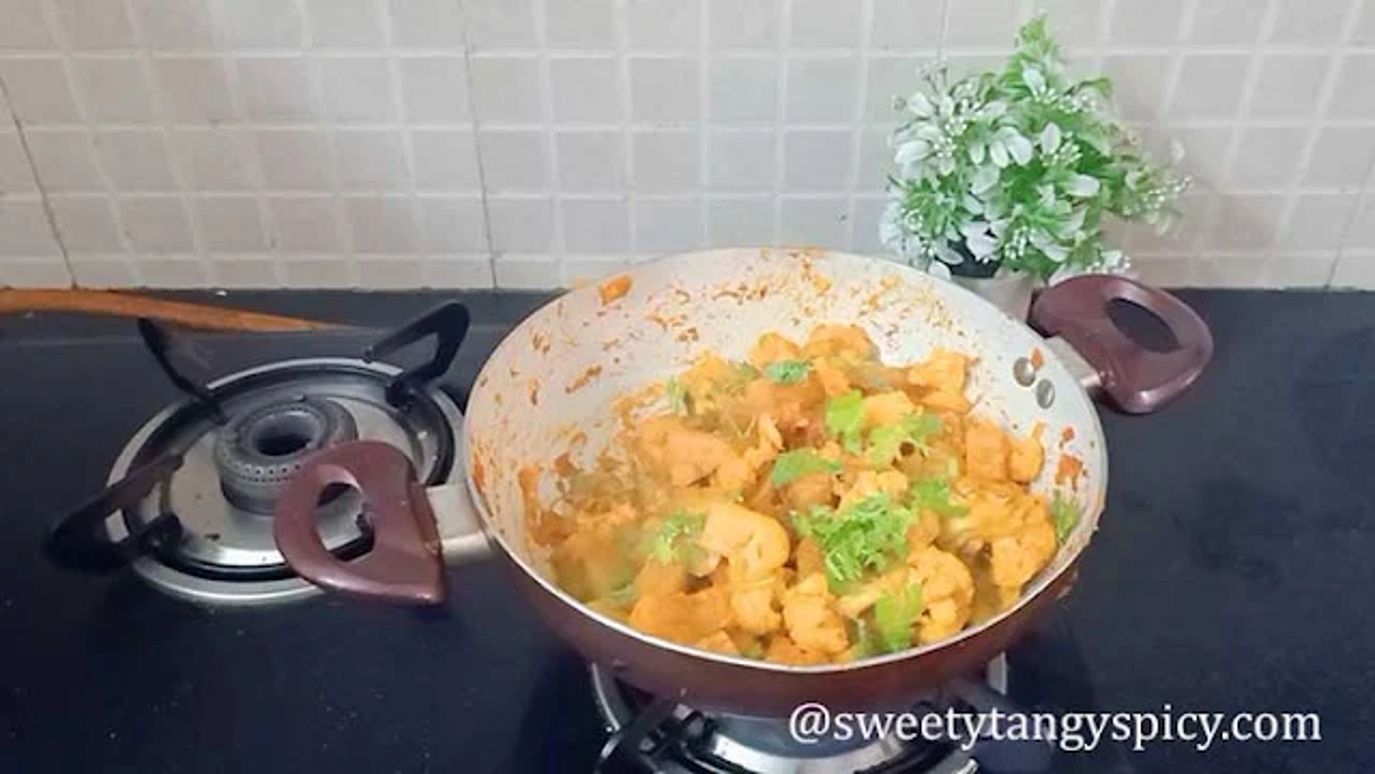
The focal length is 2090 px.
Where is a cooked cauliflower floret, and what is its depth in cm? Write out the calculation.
Pixel: (942, 594)
Edges: (939, 549), (944, 637)
Size in pixels = sqrt((944 - 939)^2 + (637 - 549)^2) = 88 px
Physical size: about 3.5 cm
Distance = focal length * physical size / size in pixels = 2090 * 3.5 / 88 = 83.1 cm
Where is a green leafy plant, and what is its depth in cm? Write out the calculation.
Pixel: (1017, 170)
Edges: (890, 177), (1187, 181)
Size in pixels = sqrt((1187 - 890)^2 + (181 - 177)^2) = 297 px
Physical size: about 13.6 cm
Distance = focal length * physical size / size in pixels = 2090 * 13.6 / 297 = 95.7 cm
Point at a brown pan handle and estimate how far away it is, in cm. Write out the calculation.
Pixel: (1116, 347)
Edges: (1043, 293), (1197, 377)
Size in pixels = sqrt((1197 - 1043)^2 + (377 - 293)^2) = 175 px
Physical size: about 7.6 cm
Distance = focal length * physical size / size in pixels = 2090 * 7.6 / 175 = 90.8 cm
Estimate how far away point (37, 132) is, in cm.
104.3
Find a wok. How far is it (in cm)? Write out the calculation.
Pixel: (727, 321)
Edges: (276, 521), (1210, 353)
Size in pixels = sqrt((1210 - 276)^2 + (521 - 353)^2) = 949 px
Physical size: about 41.5 cm
Distance = focal length * physical size / size in pixels = 2090 * 41.5 / 949 = 91.4 cm
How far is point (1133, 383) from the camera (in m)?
0.883
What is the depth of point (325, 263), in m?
1.092
